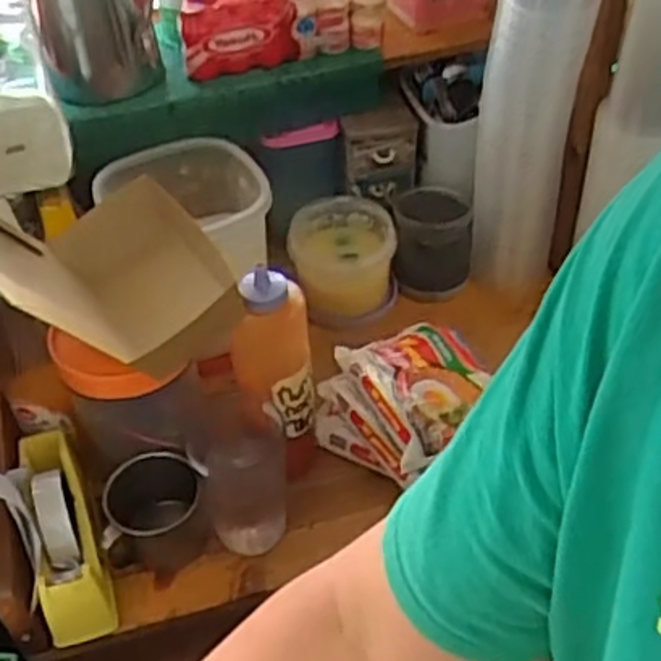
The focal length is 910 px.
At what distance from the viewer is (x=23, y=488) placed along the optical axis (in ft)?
2.509

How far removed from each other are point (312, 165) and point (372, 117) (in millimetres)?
87

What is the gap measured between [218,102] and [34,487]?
0.462 metres

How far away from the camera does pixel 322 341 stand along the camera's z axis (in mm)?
1012

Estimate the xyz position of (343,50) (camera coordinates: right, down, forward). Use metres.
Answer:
(0.014, -0.311, 1.030)

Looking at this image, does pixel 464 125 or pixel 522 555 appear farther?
pixel 464 125

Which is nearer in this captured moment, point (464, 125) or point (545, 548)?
point (545, 548)

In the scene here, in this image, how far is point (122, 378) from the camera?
757 mm

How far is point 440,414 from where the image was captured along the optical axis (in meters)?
0.802

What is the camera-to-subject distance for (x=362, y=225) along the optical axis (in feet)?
3.432

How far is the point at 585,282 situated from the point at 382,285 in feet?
2.291

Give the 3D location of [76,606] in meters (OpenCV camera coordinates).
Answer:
(-0.208, 0.227, 0.735)

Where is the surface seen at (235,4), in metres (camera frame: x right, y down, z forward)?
(-0.101, -0.345, 0.978)

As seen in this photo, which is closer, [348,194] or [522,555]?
[522,555]

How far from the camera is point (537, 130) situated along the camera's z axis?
0.921 meters

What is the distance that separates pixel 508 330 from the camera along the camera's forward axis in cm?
104.6

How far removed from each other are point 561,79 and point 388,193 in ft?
0.849

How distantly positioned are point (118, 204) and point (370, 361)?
0.272 m

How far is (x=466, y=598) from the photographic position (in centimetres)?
37.4

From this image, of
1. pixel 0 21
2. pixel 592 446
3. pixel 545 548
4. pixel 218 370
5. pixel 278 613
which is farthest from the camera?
pixel 218 370

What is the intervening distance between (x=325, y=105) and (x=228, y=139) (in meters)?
0.118

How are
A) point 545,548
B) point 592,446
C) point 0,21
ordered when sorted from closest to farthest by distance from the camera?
point 592,446, point 545,548, point 0,21

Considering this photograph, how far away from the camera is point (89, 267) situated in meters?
0.806
